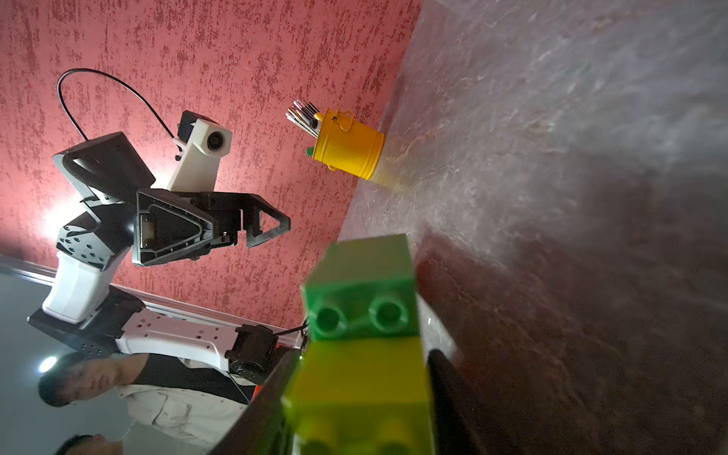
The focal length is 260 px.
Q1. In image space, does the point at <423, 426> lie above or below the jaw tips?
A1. In the frame, the point at <423, 426> is below the jaw tips.

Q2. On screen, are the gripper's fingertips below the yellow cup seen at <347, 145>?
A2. Yes.

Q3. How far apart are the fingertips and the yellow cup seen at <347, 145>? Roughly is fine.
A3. Looks like 16 inches.

